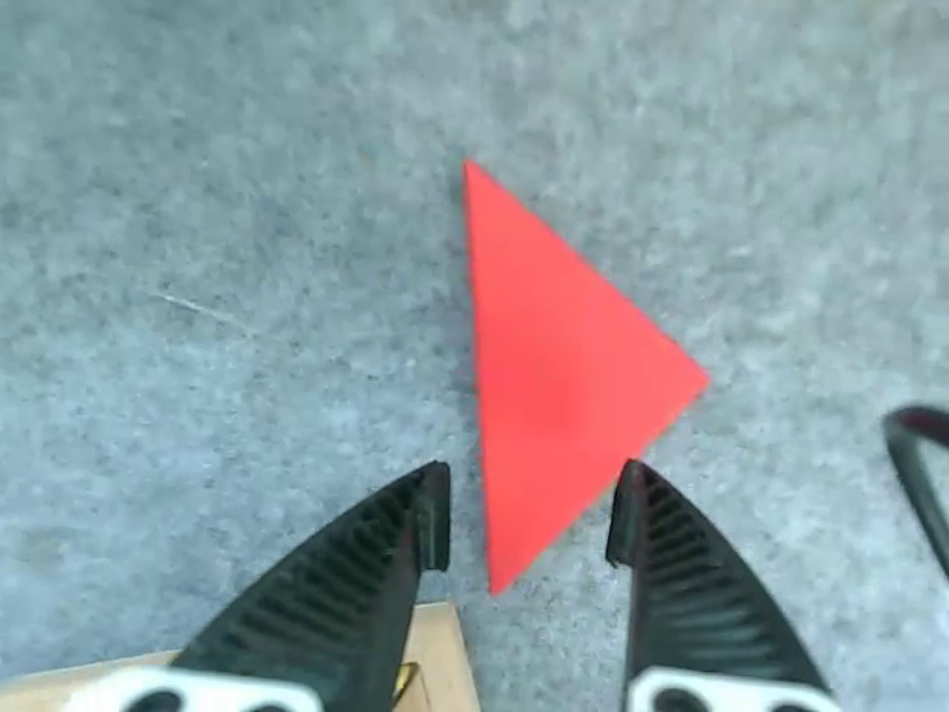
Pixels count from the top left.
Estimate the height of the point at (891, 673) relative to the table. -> 0 cm
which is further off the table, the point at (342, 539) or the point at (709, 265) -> The point at (342, 539)
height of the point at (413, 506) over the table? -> 5 cm
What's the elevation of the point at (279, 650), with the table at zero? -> 8 cm
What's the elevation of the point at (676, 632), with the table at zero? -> 7 cm
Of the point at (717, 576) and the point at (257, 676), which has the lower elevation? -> The point at (717, 576)
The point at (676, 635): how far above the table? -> 7 cm
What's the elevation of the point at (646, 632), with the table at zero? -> 7 cm
